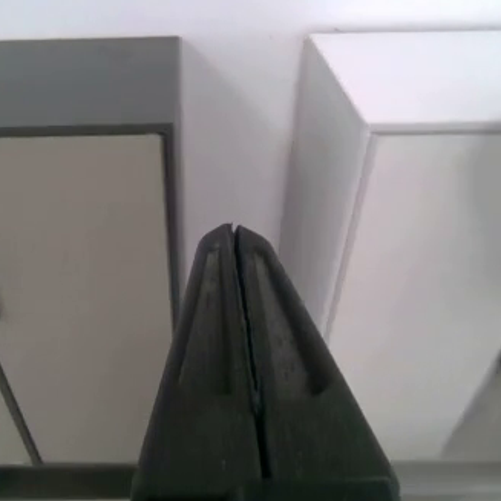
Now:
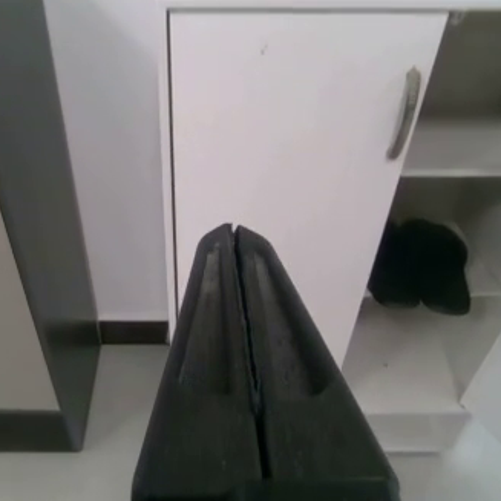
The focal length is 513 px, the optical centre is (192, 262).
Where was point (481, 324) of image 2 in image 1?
out of view
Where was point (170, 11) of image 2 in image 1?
[376, 134]
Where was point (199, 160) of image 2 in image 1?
[370, 253]
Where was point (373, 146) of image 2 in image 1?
out of view
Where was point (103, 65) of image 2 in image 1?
[230, 137]
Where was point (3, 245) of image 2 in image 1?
[166, 327]
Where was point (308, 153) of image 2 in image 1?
[473, 246]
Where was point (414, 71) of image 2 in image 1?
out of view
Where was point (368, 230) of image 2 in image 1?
out of view
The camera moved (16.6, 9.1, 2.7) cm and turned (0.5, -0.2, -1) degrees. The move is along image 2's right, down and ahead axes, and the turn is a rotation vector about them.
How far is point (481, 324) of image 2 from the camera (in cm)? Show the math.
In image 1: out of view, so can't triangulate
Estimated depth ≈ 68.5 cm
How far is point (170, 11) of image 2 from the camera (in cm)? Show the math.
In image 1: (376, 134)
Lens distortion: small
With the camera's turn undone = (376, 134) rotated by (-0.5, 0.2, 1) degrees = (380, 142)
Disparity in x = 380 − 170 = 210 px
Pixels from centre = 380 − 192 = 188 px
Depth = (focal length × move right − pixels from centre × move ahead) ÷ disparity = (513 × 16.6 − 188 × 2.7) ÷ 210 = (8515.8 − 507.6) ÷ 210 = 8008.2 ÷ 210 = 38.1 cm
